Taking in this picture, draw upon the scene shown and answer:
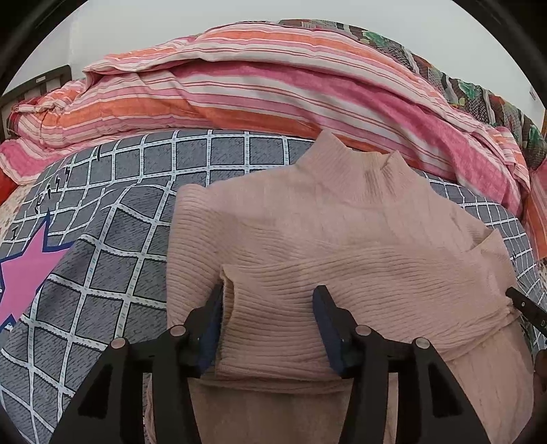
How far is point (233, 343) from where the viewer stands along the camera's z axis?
0.306 ft

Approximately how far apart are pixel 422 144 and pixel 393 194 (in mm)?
141

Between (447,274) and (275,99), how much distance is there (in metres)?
0.282

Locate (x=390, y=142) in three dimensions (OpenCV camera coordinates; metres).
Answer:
(0.179, -0.141, 0.254)

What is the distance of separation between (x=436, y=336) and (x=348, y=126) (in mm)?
270

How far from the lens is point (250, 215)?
0.544 feet

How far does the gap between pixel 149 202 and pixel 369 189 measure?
223mm

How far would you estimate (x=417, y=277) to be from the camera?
12.8 cm

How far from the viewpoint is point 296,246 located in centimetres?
15.3

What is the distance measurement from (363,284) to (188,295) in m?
0.106

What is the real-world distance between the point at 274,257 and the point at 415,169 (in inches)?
10.02

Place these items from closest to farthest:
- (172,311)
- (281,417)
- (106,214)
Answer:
(281,417) → (172,311) → (106,214)

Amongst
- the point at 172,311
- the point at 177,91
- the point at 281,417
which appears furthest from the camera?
the point at 177,91

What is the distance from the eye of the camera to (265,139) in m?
0.216

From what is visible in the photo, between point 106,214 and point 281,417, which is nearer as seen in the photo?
point 281,417

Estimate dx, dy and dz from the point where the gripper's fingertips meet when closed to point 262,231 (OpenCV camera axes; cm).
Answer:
(-0.5, -3.9, 2.6)

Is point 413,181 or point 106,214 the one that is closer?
point 106,214

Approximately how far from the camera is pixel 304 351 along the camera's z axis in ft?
0.300

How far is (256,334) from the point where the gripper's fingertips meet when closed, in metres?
0.036

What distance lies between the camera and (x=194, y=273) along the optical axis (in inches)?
4.58

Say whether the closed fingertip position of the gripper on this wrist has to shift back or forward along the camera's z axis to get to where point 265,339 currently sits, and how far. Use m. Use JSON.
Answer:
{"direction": "back", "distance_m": 0.034}

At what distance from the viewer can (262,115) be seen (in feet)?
0.831

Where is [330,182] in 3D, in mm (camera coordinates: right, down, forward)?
(60, -54, 199)

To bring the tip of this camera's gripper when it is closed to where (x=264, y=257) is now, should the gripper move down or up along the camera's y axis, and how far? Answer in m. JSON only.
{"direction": "up", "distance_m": 0.022}

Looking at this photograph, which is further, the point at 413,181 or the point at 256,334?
the point at 413,181

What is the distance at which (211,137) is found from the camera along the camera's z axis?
21.1 cm

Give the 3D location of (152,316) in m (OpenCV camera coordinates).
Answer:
(-0.074, 0.050, 0.111)
